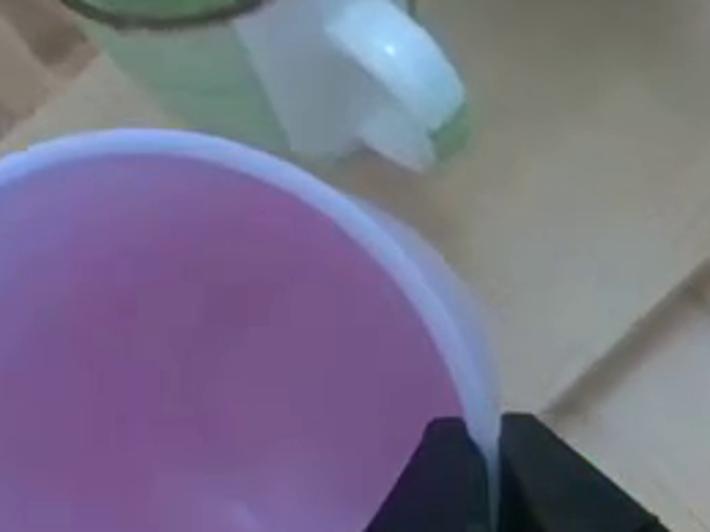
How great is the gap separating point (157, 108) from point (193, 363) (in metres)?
0.182

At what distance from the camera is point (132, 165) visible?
0.372ft

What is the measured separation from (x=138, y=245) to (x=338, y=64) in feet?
0.314

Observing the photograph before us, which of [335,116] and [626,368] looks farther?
[626,368]

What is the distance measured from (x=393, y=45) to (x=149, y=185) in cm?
9.5

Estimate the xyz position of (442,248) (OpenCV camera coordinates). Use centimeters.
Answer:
(2.7, -0.5, 27.5)

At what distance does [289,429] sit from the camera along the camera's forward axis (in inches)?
6.03

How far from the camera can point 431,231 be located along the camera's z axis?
0.277 m

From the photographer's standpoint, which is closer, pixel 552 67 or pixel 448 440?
pixel 448 440

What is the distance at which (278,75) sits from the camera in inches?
8.23

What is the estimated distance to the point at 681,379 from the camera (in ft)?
0.950

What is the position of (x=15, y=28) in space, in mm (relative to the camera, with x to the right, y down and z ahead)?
(-147, -102, 391)

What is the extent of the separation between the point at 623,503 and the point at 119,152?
71mm

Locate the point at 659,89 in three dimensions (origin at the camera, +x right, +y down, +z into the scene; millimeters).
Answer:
(95, -55, 277)

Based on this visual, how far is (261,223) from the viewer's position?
0.425ft

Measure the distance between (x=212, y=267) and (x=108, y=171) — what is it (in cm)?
2.9

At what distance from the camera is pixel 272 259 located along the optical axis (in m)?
0.138

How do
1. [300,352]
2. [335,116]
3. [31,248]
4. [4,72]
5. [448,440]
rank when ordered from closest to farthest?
[448,440], [31,248], [300,352], [335,116], [4,72]

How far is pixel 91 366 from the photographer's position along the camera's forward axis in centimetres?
14.1

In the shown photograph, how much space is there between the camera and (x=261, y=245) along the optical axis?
135 millimetres

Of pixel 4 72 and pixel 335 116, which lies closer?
pixel 335 116

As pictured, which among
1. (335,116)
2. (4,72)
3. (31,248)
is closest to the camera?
(31,248)

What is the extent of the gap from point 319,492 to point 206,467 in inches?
0.78
